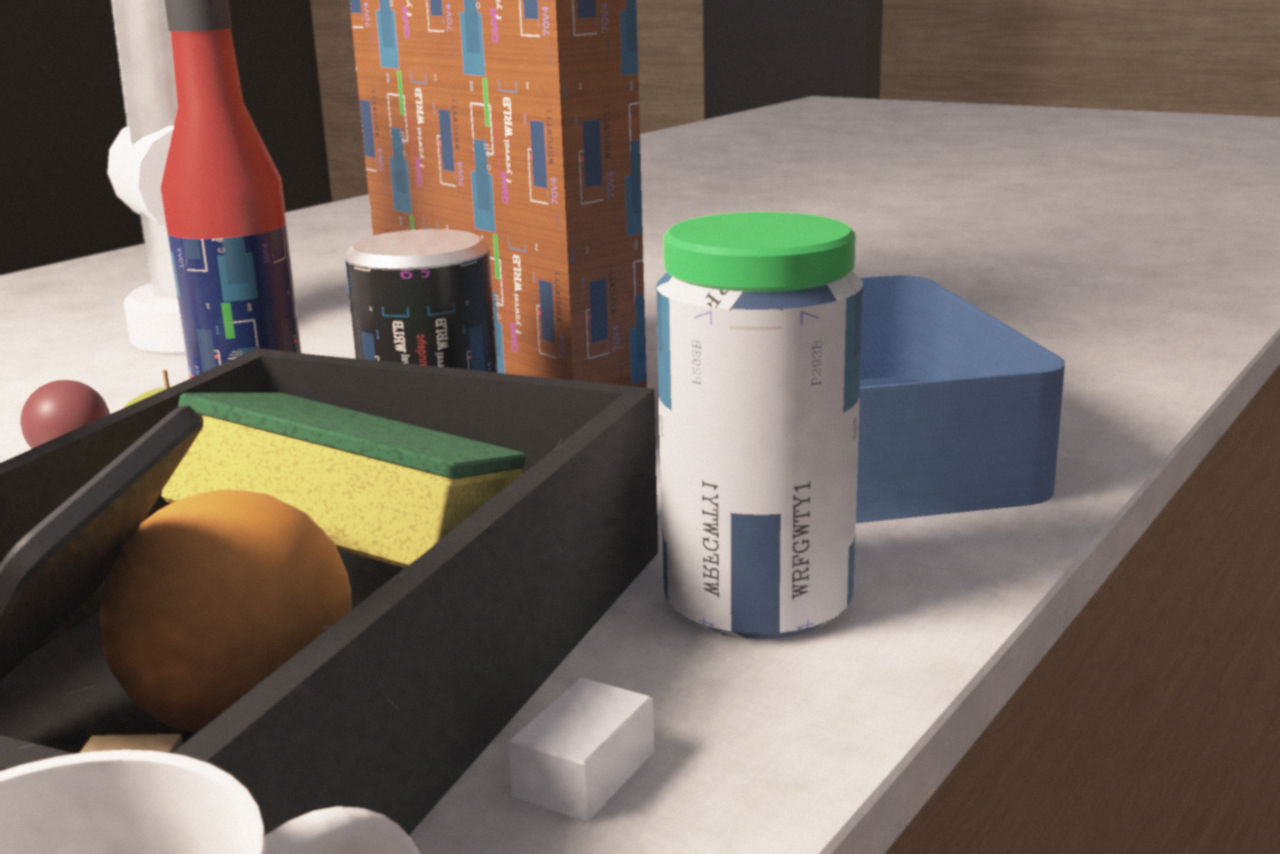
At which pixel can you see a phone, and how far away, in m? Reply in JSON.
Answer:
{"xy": [85, 537], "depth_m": 0.348}

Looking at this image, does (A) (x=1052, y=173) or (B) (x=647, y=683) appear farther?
(A) (x=1052, y=173)

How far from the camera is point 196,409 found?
1.571ft

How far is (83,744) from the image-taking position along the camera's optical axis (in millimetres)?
442

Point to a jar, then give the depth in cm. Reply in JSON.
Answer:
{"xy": [759, 420], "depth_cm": 46.7}

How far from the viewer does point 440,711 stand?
1.333 feet

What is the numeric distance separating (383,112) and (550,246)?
0.515 ft

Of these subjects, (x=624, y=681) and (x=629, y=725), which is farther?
(x=624, y=681)

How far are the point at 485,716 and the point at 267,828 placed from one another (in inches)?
4.49

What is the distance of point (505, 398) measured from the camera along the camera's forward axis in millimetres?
567

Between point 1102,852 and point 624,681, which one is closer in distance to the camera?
point 624,681

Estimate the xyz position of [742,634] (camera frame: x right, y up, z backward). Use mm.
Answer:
(39, -78, -500)

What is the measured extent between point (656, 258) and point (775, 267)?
670 mm

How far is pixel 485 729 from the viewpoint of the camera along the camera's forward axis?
1.431 feet

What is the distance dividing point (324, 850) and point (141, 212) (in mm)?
706

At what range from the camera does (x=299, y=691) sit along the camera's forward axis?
336mm

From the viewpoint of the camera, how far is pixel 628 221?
67.8 cm

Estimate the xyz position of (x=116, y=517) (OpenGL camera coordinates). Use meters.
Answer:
(-0.145, -0.025, -0.367)

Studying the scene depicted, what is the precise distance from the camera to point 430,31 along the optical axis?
27.37 inches
